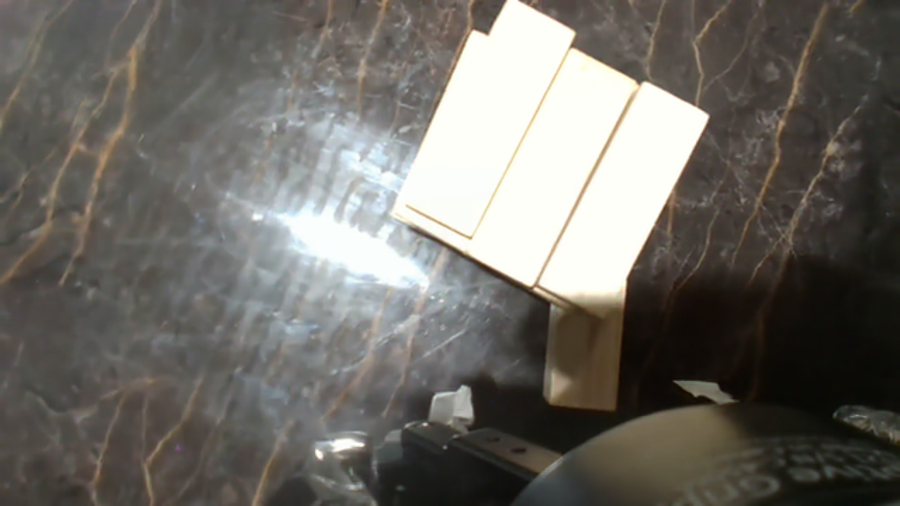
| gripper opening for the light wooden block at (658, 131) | 2.5 centimeters |
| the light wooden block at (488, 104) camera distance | 20.8 centimeters |
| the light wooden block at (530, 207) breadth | 2.4 centimeters |
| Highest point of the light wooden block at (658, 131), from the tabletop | 7.0 centimeters |
